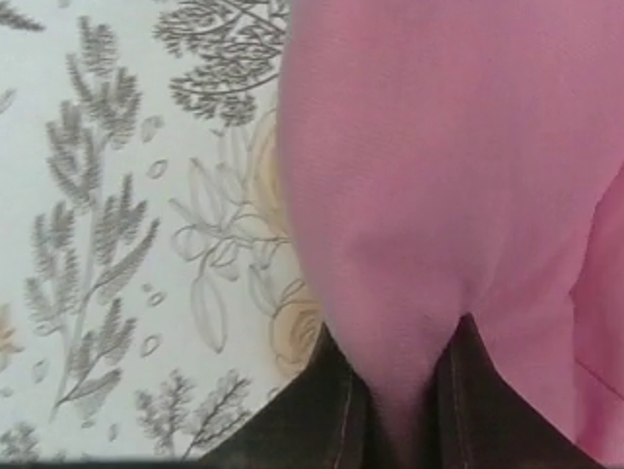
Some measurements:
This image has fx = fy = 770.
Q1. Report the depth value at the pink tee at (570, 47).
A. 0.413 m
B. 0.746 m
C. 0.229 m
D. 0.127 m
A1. D

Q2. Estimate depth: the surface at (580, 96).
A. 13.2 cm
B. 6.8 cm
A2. A

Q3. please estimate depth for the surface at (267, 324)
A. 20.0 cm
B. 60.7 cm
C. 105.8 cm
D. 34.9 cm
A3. A

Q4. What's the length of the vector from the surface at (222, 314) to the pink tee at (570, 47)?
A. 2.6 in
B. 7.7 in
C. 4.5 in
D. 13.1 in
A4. C

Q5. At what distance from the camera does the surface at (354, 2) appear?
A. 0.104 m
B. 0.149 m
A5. A

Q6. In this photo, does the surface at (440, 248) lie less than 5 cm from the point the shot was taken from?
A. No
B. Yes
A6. A

